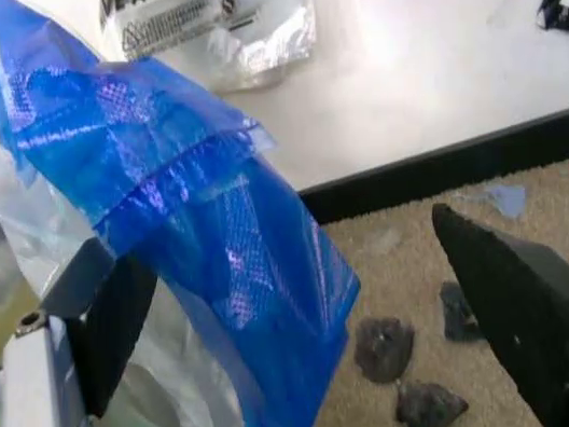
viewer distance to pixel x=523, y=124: 44.7 cm.
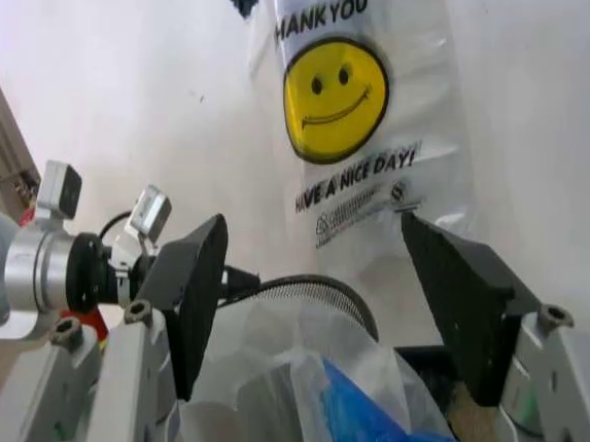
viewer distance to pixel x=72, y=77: 66.3 cm.
